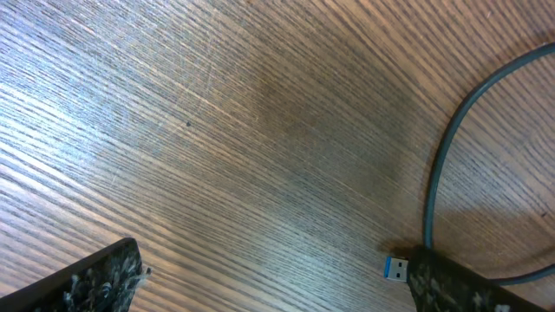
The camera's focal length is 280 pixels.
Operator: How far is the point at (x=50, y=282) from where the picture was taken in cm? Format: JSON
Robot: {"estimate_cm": 6.2}
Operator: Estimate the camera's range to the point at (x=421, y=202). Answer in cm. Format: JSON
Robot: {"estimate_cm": 15.0}
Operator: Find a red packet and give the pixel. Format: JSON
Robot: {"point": null}
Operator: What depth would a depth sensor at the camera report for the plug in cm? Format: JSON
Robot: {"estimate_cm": 16.6}
